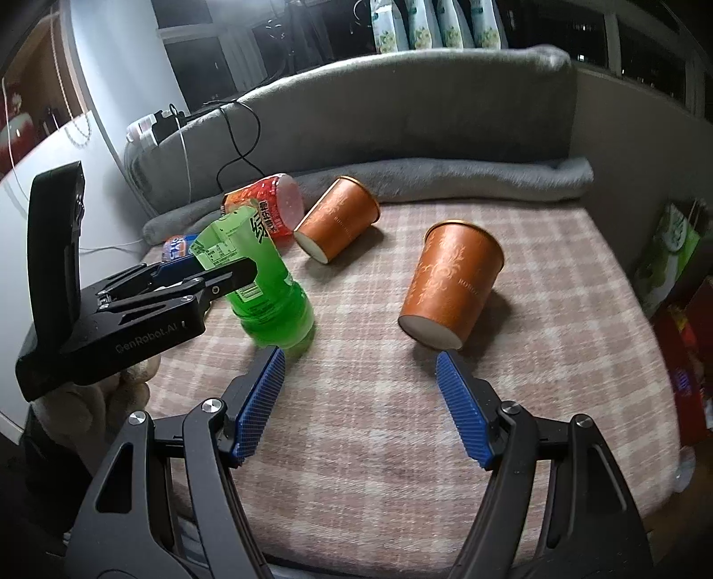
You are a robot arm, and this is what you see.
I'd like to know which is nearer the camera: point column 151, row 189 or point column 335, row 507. point column 335, row 507
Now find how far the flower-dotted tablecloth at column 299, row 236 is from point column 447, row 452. The camera can't see the flower-dotted tablecloth from here.
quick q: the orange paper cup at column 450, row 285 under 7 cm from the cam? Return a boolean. false
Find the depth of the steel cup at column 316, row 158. This photo doesn't show any steel cup.
